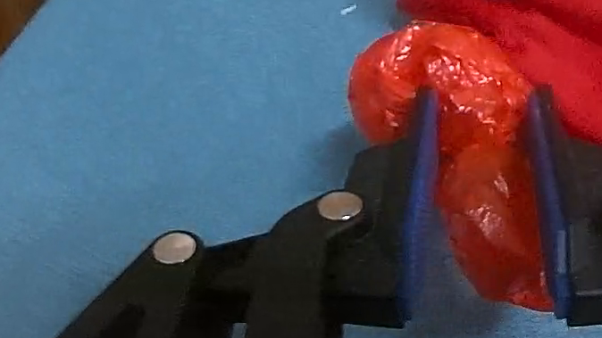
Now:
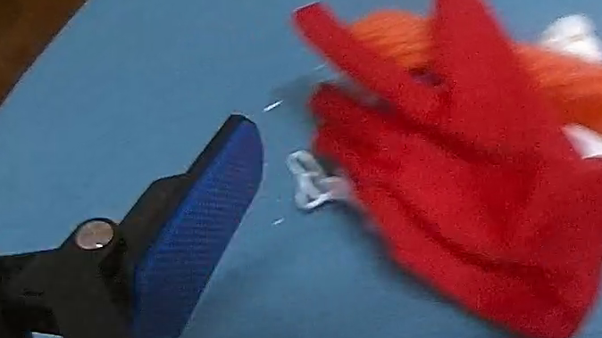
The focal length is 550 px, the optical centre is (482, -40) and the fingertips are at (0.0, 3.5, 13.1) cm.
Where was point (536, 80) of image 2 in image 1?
out of view
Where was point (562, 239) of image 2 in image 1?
out of view
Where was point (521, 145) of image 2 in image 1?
out of view
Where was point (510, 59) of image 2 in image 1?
out of view
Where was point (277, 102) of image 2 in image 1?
[353, 5]
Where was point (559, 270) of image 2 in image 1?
out of view
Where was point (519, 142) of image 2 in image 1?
out of view
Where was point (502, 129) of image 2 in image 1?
out of view
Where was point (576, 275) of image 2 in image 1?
out of view
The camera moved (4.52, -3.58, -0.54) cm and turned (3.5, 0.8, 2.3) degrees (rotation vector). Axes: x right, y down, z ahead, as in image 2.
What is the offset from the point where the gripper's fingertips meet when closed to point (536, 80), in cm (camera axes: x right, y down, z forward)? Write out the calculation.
In image 1: out of view, so can't triangulate
Estimated depth: about 20.1 cm
Right of the camera = (x - centre x) * depth / focal length = (536 - 482) * 20.1 / 550 = 2.0 cm
Down from the camera = (y - centre y) * depth / focal length = (80 - (-40)) * 20.1 / 550 = 4.4 cm
From the fingertips = (right, down, depth) - fingertips = (2.0, 4.4, 20.1) - (0.0, 3.5, 13.1) = (2.0, 0.9, 7.0) cm
Would the fingertips close on that exact spot? no
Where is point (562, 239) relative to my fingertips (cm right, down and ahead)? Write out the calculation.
In image 1: out of view, so can't triangulate
Estimated depth: about 17.6 cm
Right of the camera: about 2.8 cm
Down from the camera: about 9.9 cm
From the fingertips = (right, down, depth) - fingertips = (2.8, 9.9, 17.6) - (0.0, 3.5, 13.1) = (2.8, 6.4, 4.5) cm
Would the fingertips close on that exact spot? no
